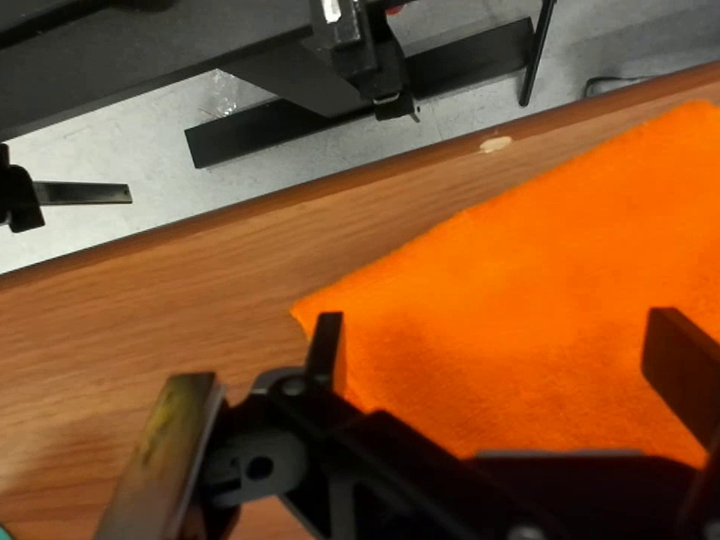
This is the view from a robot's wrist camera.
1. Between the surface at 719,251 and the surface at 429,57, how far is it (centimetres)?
I get 80.0 centimetres.
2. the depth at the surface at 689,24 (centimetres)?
The camera is 82.9 centimetres from the surface at 689,24.
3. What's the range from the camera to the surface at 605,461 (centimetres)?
Somewhere near 9.3 centimetres.
